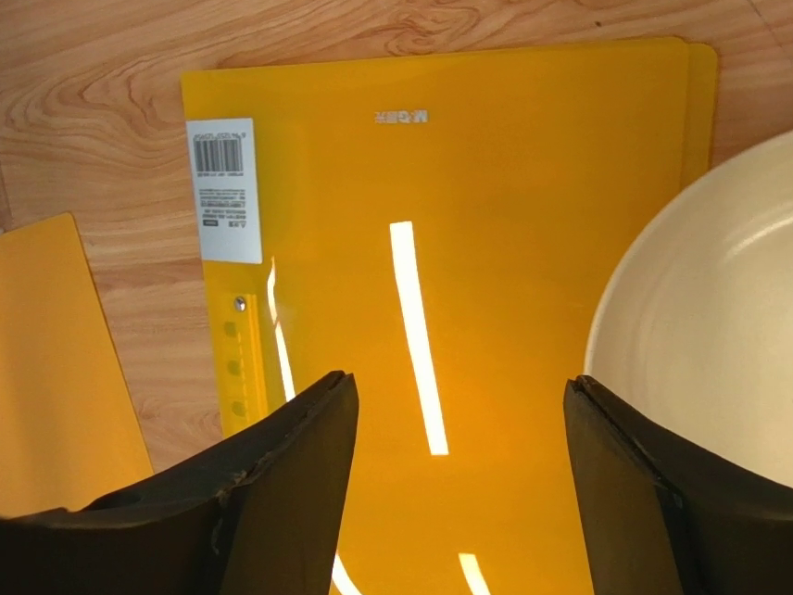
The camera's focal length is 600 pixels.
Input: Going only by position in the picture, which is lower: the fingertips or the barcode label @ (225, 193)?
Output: The fingertips.
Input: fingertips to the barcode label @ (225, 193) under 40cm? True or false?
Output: True.
